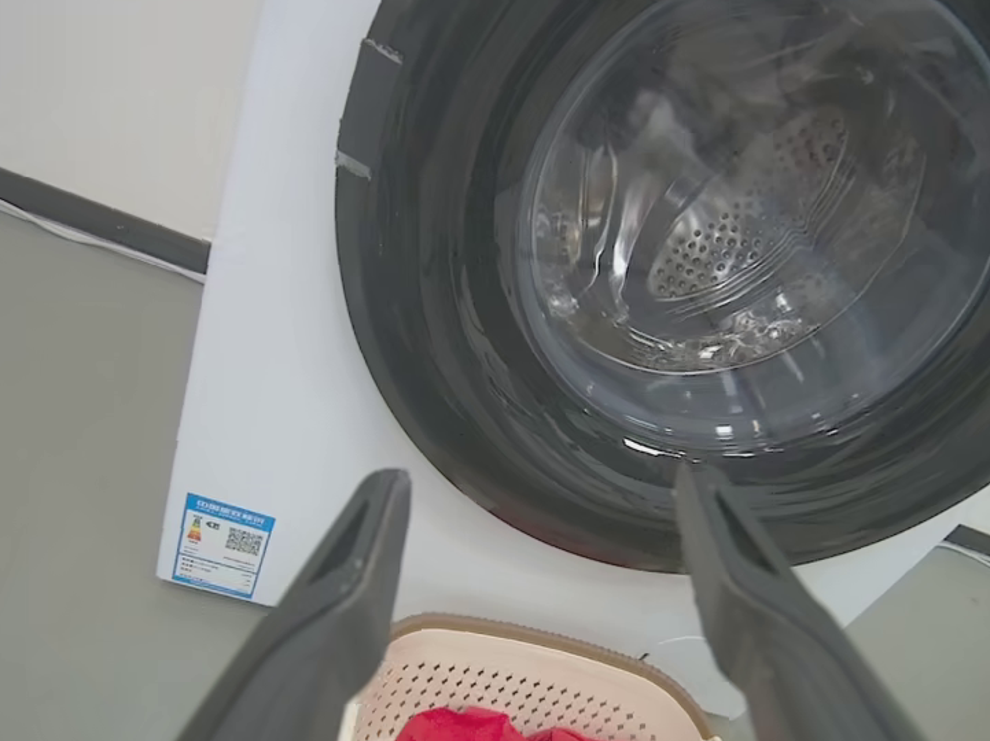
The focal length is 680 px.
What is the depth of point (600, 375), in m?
0.52
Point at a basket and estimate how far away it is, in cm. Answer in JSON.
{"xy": [526, 673], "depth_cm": 59.8}
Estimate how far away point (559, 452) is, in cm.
52.3
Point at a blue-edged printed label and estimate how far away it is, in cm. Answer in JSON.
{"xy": [227, 533], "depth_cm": 61.7}
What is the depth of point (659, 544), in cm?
55.1
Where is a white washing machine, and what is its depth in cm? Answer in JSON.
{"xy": [727, 190], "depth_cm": 46.9}
